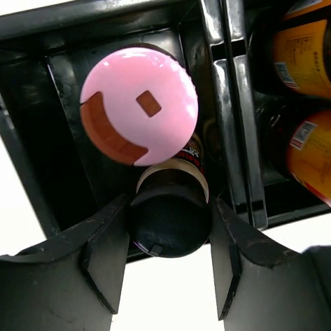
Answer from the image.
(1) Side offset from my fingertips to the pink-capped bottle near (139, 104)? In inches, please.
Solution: Left: 0.4 in.
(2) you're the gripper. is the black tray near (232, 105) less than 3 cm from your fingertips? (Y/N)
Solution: N.
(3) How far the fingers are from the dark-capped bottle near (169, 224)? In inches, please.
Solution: 1.1 in.
